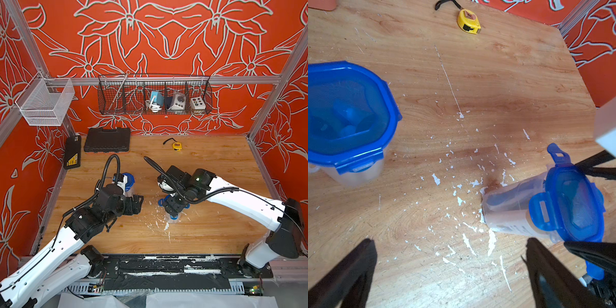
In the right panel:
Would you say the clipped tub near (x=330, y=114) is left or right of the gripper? Left
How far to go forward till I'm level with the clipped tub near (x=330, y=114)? 65 mm
